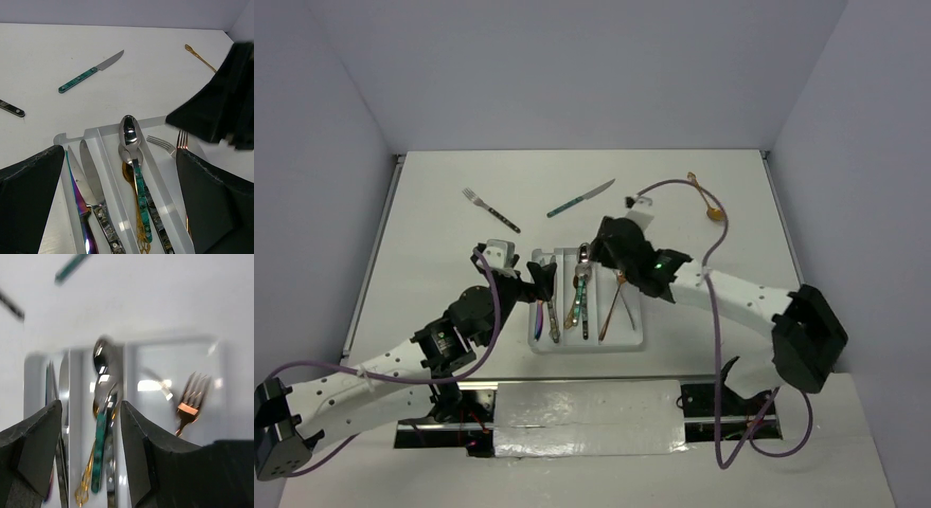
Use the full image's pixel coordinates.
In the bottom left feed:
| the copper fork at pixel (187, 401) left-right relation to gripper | Right. |
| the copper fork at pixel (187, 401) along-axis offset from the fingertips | 2.1 inches. |
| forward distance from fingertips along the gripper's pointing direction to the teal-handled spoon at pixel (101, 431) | 1.5 inches. |
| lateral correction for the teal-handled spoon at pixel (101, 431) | Right. |
